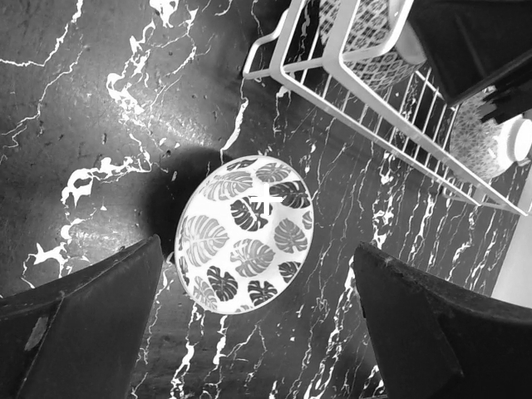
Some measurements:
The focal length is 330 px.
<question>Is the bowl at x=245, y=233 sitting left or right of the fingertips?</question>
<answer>left</answer>
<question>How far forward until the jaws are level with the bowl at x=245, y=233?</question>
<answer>Looks like 85 millimetres.</answer>
